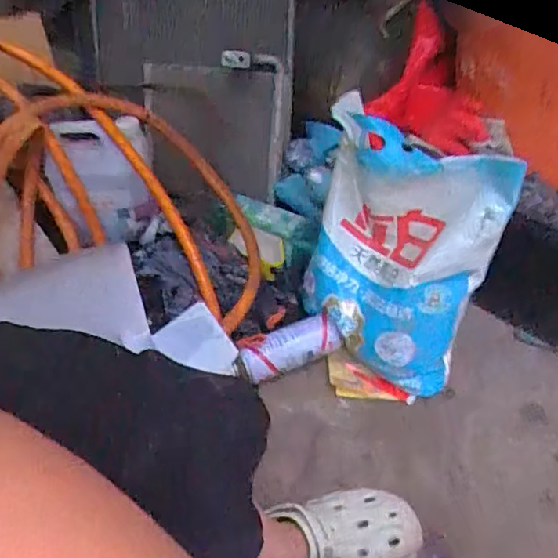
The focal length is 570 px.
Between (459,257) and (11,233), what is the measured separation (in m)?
0.749

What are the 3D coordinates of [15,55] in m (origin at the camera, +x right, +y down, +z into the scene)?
(-0.445, -0.377, 0.960)

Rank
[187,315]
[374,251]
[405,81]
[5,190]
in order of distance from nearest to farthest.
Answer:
1. [187,315]
2. [374,251]
3. [5,190]
4. [405,81]

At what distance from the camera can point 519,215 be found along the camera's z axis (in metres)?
0.858

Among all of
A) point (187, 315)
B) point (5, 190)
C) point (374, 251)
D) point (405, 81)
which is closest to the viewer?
point (187, 315)

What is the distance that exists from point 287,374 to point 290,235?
0.912 feet

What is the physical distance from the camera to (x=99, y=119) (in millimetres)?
926

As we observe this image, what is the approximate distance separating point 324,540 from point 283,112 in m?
0.758

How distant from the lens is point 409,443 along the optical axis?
761 mm

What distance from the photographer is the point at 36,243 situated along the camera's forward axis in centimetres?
102.1

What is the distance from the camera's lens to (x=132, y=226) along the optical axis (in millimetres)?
975

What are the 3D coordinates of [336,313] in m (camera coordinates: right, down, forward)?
(0.085, 0.050, 0.837)

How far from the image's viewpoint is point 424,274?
2.454 feet

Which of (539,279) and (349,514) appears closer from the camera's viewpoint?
(349,514)

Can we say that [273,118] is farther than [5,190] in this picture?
Yes

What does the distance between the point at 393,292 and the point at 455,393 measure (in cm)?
20.5

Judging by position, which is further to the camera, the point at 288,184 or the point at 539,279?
the point at 288,184

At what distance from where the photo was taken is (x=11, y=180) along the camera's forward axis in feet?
3.104

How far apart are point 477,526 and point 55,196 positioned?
2.685ft

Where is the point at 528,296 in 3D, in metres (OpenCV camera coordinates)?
(0.395, 0.028, 0.899)

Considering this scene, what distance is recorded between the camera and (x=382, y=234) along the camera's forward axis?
81.0 centimetres

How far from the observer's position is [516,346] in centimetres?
89.8

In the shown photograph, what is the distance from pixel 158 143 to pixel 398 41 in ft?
1.758
